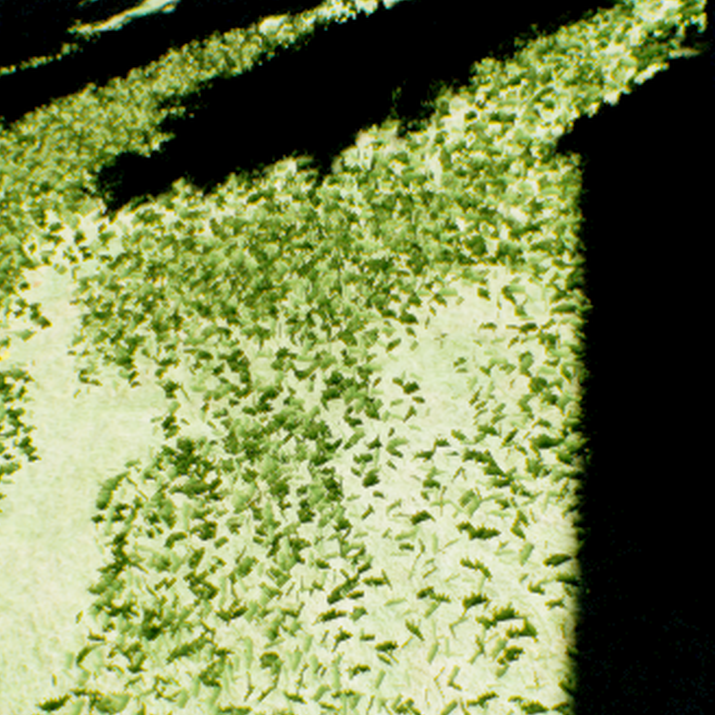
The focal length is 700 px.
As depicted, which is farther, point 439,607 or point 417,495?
point 417,495

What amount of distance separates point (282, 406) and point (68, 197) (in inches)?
159

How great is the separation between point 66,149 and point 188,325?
13.3 feet

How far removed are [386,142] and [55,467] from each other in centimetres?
395

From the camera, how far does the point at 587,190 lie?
16.6ft

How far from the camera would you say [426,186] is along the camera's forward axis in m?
5.75

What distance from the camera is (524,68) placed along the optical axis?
6855 mm

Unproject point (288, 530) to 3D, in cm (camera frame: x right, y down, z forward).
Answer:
(-36, 92, 355)

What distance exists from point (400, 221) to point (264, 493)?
251 cm

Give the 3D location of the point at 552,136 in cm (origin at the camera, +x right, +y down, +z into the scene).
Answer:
(153, -170, 587)

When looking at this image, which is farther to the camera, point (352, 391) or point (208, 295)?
point (208, 295)

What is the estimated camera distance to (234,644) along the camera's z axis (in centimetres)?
324

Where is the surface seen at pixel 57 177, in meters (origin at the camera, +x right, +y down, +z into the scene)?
(-3.12, -1.81, 7.49)

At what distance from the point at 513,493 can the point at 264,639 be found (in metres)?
1.43

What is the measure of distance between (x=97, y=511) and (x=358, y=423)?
1.66 metres

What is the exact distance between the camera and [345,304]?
15.8 feet

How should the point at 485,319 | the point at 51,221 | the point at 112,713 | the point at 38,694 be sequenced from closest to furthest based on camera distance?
the point at 112,713
the point at 38,694
the point at 485,319
the point at 51,221

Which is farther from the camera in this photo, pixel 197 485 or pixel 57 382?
pixel 57 382

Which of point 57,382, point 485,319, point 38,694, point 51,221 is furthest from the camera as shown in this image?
point 51,221

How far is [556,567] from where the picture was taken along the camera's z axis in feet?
10.2

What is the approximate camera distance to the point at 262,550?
141 inches

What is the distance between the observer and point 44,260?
6.27 m

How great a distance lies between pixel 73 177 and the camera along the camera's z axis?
7.45 m
